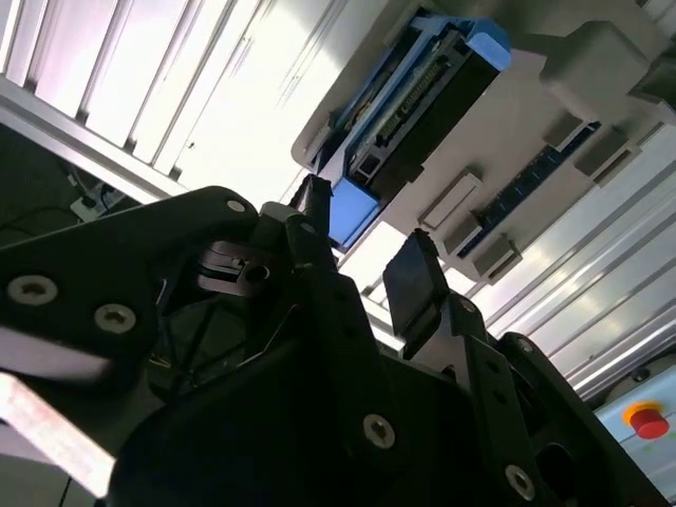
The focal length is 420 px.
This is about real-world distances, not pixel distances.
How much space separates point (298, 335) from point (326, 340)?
0.042 ft

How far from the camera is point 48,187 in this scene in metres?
1.234

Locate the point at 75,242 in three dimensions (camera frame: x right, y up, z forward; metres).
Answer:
(-0.046, 0.002, 0.073)

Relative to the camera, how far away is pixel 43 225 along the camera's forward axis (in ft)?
4.247

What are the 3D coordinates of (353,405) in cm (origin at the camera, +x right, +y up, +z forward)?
(0.3, -2.4, 6.5)

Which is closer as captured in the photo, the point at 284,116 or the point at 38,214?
the point at 284,116

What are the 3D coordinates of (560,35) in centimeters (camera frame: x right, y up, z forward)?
(15.0, 14.5, 27.7)

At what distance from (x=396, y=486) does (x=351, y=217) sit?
0.130 meters

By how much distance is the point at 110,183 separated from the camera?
35.0 centimetres

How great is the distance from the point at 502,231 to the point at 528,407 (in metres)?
0.271

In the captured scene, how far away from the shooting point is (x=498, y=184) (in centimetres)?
33.0

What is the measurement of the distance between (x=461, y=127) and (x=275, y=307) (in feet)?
0.834

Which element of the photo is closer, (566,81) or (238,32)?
(566,81)

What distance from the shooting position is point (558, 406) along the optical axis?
98 mm

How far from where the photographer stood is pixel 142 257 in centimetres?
7.7

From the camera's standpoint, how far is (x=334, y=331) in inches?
3.08

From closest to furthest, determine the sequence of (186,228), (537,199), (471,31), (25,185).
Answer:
(186,228)
(471,31)
(537,199)
(25,185)

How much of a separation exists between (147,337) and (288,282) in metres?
0.039

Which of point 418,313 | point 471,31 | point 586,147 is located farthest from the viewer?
point 586,147

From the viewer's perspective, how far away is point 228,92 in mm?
312

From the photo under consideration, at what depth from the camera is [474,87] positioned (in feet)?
0.514

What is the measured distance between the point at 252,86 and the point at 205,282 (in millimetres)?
247

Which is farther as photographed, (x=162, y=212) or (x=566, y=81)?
(x=566, y=81)
